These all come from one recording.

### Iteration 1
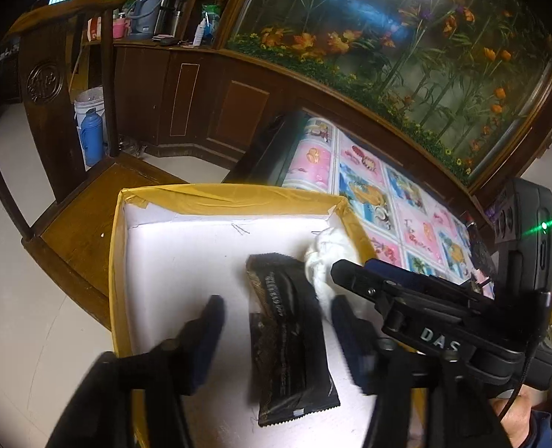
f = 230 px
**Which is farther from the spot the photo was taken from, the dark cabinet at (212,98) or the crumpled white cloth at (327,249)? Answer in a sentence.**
Comparing the dark cabinet at (212,98) with the crumpled white cloth at (327,249), the object at greater depth is the dark cabinet.


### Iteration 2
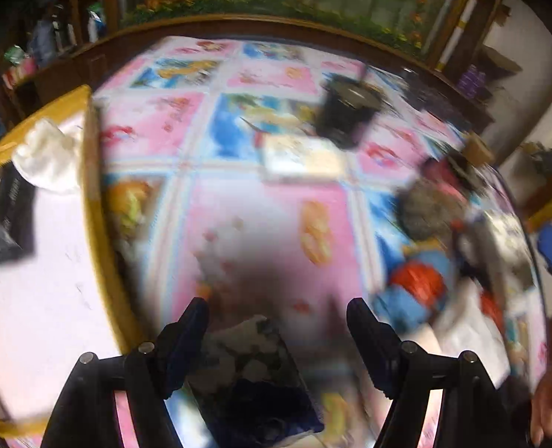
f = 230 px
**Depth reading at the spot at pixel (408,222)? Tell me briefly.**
The depth of the spot at pixel (408,222) is 17.0 cm.


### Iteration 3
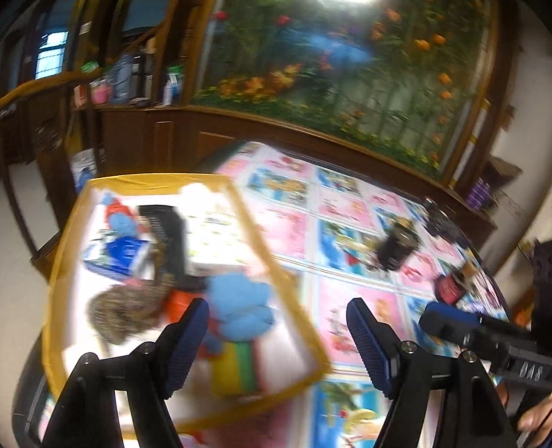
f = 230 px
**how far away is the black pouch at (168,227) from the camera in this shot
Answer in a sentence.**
As far as I can tell, the black pouch at (168,227) is 23.5 cm from the camera.

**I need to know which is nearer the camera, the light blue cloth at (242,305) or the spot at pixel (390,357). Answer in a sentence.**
Between the light blue cloth at (242,305) and the spot at pixel (390,357), the one that comes first in depth is the spot at pixel (390,357).

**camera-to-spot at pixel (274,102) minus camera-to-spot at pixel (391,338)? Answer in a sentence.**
Taking the spot at pixel (391,338) as the reference, the spot at pixel (274,102) is farther away by 116.9 cm.


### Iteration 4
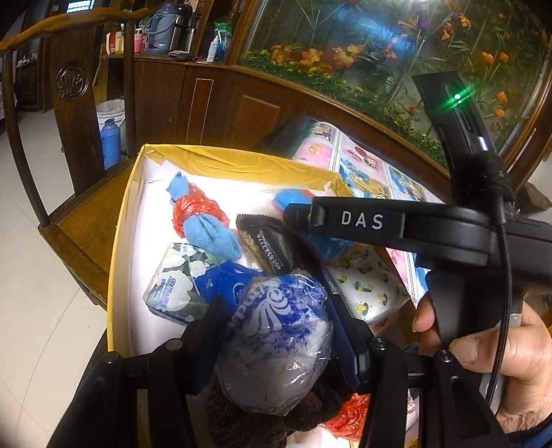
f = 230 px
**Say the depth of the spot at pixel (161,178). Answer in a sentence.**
The estimated depth of the spot at pixel (161,178) from the camera is 20.7 cm.

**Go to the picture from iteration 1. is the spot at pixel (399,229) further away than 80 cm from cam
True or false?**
false

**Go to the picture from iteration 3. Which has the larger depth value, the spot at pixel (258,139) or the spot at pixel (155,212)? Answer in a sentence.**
Of the two, the spot at pixel (258,139) and the spot at pixel (155,212), the farther is the spot at pixel (258,139).

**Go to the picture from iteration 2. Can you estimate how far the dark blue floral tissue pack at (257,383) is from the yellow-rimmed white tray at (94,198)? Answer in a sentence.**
The 3D distance between the yellow-rimmed white tray at (94,198) and the dark blue floral tissue pack at (257,383) comes to 14.7 cm.

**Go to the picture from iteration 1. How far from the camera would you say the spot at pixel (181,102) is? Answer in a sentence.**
In camera coordinates, the spot at pixel (181,102) has a depth of 111.7 cm.

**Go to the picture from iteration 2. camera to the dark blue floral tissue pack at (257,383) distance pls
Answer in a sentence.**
The camera is separated from the dark blue floral tissue pack at (257,383) by 8.0 cm.

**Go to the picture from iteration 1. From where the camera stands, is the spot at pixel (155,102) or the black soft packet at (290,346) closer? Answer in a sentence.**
When the spot at pixel (155,102) and the black soft packet at (290,346) are compared by distance to the camera, the closer is the black soft packet at (290,346).

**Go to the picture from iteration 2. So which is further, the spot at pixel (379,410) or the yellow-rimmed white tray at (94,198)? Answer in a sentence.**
Comparing how far the spot at pixel (379,410) and the yellow-rimmed white tray at (94,198) are from the camera, the farther is the yellow-rimmed white tray at (94,198).

